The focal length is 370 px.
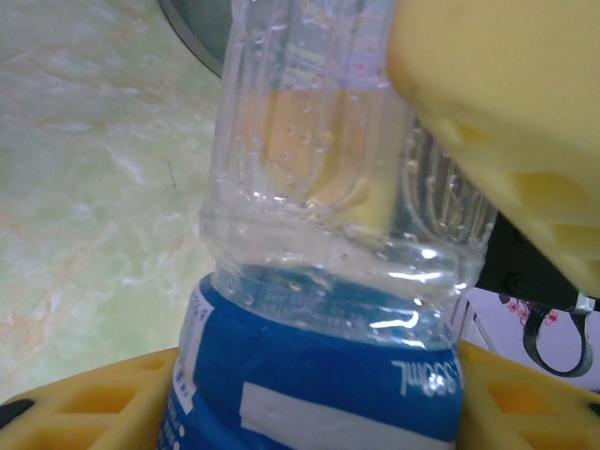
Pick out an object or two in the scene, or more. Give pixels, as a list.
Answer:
- blue label (319, 367)

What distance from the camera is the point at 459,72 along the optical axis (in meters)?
0.05

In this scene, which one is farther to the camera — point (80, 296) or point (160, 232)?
point (160, 232)

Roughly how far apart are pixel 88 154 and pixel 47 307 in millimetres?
121

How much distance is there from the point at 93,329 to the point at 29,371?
0.04m

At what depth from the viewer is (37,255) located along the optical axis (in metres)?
0.24

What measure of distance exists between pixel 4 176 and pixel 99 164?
0.06m

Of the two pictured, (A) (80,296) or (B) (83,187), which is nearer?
(A) (80,296)

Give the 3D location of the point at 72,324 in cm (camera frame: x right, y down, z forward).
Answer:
(-15.0, 6.6, 24.1)

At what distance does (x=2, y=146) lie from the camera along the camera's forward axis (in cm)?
24.8

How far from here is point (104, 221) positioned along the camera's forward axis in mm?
279

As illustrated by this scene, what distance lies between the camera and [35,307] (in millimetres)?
230

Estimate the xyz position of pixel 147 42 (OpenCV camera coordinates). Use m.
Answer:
(-0.155, -0.185, 0.370)

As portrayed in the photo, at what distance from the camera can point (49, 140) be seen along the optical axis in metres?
0.27

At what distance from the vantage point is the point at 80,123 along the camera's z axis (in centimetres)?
29.2

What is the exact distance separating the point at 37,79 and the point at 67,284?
0.16 m

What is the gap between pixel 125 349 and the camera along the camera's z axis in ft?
0.85
